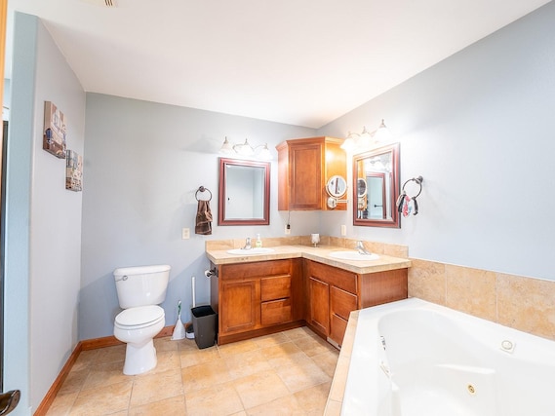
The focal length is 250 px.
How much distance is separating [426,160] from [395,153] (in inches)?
12.5

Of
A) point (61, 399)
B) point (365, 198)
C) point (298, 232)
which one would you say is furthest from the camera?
point (298, 232)

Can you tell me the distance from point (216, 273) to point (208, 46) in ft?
6.41

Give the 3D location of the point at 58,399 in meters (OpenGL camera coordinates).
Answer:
(-1.49, -1.32, -1.81)

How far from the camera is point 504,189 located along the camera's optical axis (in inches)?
59.9

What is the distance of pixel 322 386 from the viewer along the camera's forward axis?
5.99 ft

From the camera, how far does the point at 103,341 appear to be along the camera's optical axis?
99.1 inches

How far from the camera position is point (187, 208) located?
9.32ft

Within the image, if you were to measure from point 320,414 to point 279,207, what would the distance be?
6.96ft

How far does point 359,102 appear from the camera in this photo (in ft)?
8.78

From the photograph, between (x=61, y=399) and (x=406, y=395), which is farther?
(x=61, y=399)

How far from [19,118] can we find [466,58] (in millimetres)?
2921

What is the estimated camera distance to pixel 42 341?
1.72m

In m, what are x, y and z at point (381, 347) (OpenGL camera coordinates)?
(0.62, -0.82, -1.46)

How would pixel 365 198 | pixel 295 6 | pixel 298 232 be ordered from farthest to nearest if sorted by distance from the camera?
pixel 298 232 > pixel 365 198 > pixel 295 6

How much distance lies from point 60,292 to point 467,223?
10.0 ft

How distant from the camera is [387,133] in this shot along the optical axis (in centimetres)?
228

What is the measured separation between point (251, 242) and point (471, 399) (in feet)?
7.57

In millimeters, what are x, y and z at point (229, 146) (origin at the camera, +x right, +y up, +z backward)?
(-538, 708, -2939)

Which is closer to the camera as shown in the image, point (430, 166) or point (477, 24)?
point (477, 24)

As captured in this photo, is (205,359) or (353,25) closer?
(353,25)

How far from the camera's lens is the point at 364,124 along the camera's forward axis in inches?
106

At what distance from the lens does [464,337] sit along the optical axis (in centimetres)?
156
